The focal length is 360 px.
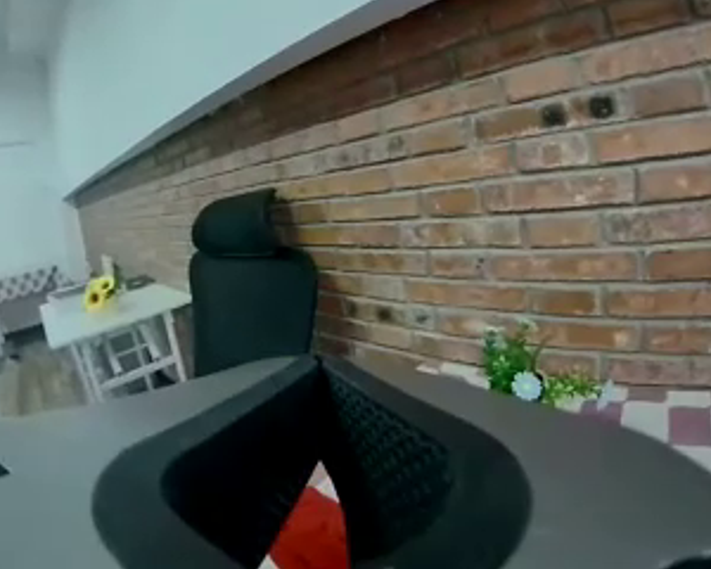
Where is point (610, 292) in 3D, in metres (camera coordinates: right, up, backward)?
(0.393, -0.031, -0.512)

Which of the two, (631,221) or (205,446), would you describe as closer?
(205,446)

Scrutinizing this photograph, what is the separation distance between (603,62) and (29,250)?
4383 mm

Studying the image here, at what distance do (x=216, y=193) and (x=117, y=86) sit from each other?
2.518 ft

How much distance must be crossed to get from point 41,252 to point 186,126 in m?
3.14

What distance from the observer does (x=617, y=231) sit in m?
0.47

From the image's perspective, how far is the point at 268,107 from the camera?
83.2cm

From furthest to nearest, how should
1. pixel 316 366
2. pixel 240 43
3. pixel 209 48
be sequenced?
pixel 209 48 > pixel 240 43 > pixel 316 366

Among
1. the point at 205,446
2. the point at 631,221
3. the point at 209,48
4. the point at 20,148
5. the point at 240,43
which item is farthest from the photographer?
the point at 20,148

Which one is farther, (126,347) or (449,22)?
(126,347)

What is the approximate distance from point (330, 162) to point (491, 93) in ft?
1.27

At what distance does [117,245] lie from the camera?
7.298 feet

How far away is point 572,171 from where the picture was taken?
48.2 cm

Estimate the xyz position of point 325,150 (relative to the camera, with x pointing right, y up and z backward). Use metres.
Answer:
(-0.066, 0.298, -0.764)

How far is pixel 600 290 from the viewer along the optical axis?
1.708 feet

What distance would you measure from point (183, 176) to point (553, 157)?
49.74 inches

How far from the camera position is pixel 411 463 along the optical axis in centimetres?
8.3

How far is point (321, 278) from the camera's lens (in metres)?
0.92

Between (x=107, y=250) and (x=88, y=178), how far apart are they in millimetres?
738

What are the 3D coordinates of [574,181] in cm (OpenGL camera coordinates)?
(33.4, 13.8, -48.5)

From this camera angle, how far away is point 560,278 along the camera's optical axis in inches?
21.85

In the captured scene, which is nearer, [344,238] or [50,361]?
[344,238]

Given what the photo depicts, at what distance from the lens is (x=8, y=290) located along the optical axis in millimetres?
2645
